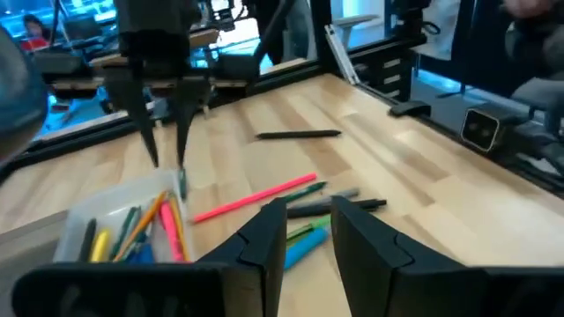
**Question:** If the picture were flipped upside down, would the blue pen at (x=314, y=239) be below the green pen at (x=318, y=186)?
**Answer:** no

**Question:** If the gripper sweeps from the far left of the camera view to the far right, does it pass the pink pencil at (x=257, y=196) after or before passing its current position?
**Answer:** before

